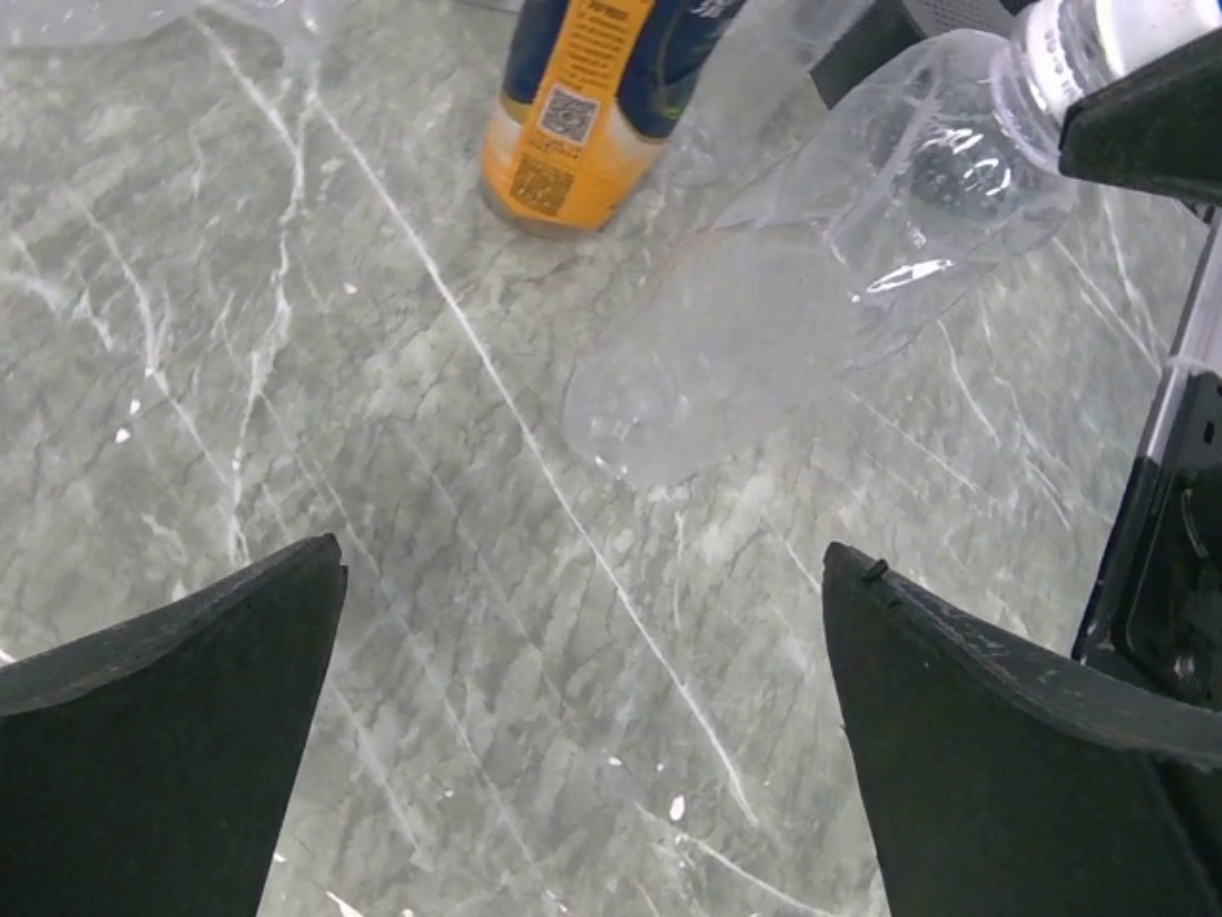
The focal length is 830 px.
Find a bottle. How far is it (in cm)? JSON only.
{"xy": [608, 56], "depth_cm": 26.1}
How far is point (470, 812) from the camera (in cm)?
26.9
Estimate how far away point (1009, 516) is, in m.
0.397
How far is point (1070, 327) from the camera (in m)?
0.458
